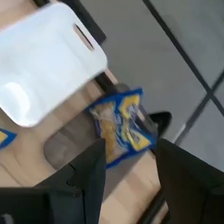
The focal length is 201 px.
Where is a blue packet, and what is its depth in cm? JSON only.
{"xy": [119, 125], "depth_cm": 37.7}
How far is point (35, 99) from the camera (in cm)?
32.5
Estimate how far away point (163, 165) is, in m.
0.090
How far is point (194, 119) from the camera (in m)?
1.712
